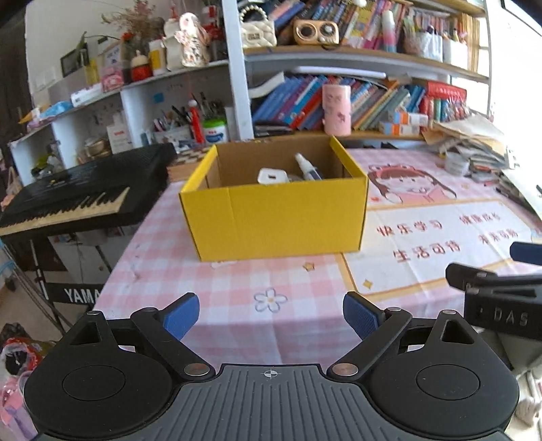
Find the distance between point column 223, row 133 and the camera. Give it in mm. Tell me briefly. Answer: Close to 774 mm.
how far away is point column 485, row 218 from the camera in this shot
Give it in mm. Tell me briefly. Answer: Estimated at 390 mm.
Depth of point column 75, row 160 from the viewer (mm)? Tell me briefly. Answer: 834 mm, roughly.
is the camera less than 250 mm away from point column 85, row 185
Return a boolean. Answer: False
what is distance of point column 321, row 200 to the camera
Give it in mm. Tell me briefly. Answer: 303 mm, roughly.
